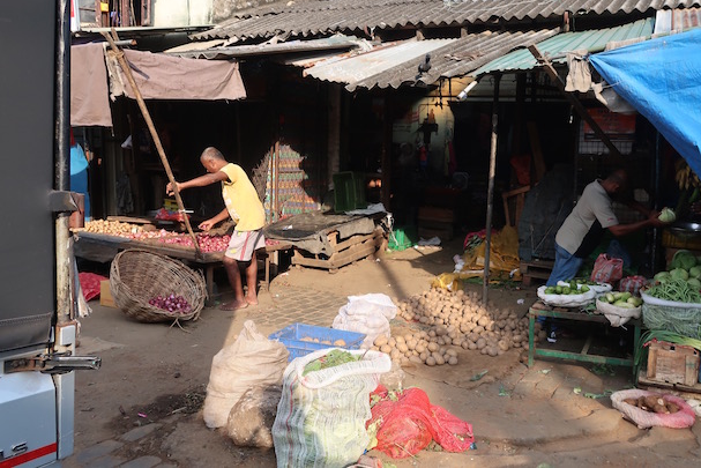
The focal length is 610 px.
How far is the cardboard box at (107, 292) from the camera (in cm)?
747.3
